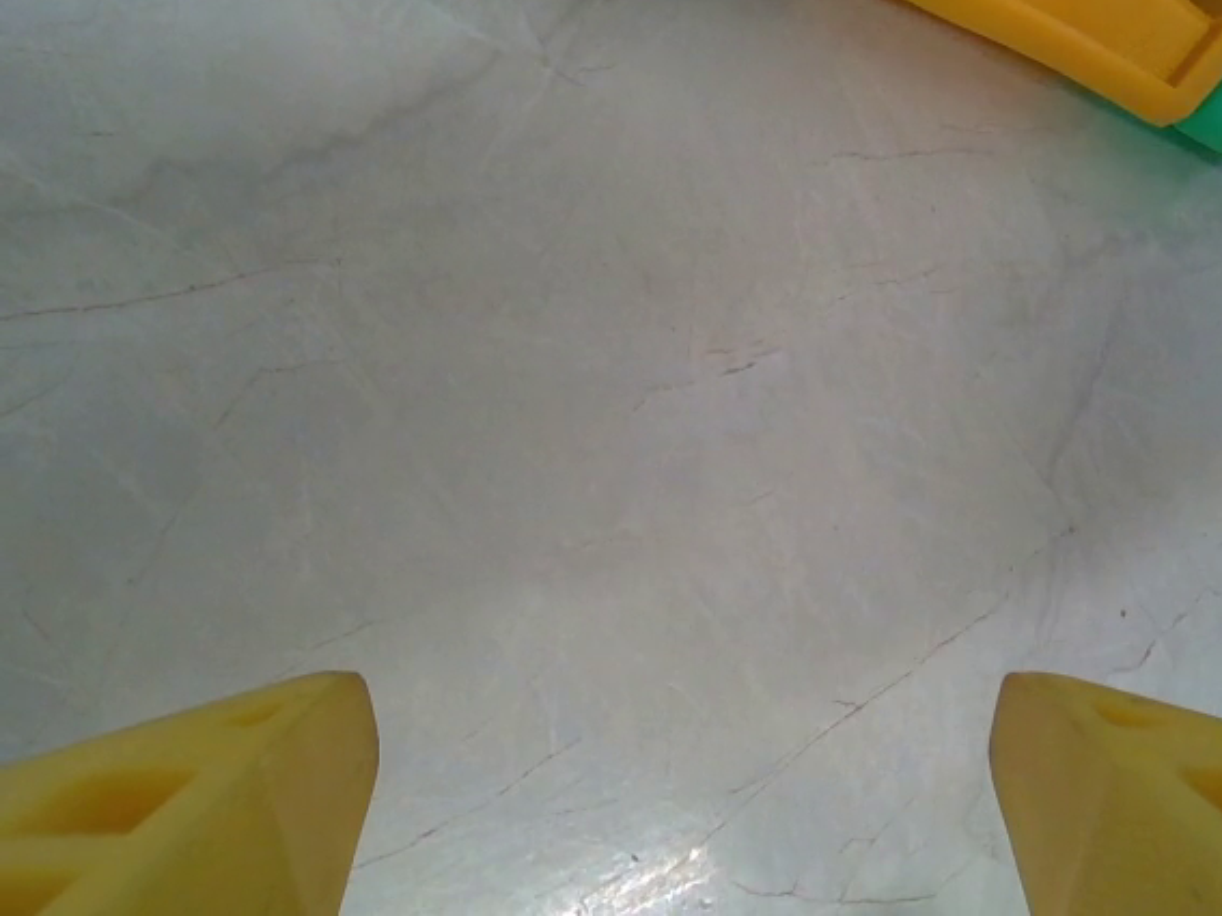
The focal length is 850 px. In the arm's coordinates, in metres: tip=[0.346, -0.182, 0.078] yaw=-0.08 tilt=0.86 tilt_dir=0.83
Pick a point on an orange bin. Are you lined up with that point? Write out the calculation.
Orange bin: at (1147, 11)
Where the gripper would land if it went straight down: (474, 670)
Offset right in the picture ≈ 0.149 m
Offset up in the picture ≈ 0.152 m
Picture right, in the arm's axes = (cos(yaw), sin(yaw)) = (cos(-0.08), sin(-0.08)) = (0.997, -0.080)
Picture up, in the arm's axes = (-sin(yaw), cos(yaw)) = (0.080, 0.997)
Move = offset right * picture right + offset up * picture up = 0.149 * (0.997, -0.080) + 0.152 * (0.080, 0.997) = (0.161, 0.140) m
Goal = tip + move = (0.346, -0.182) + (0.161, 0.140) = (0.507, -0.042) m
Length of the move = sqrt(0.161^2 + 0.140^2) = 0.213 m
Lined up (within 0.02 m)? 0.213 >= 0.02, so no
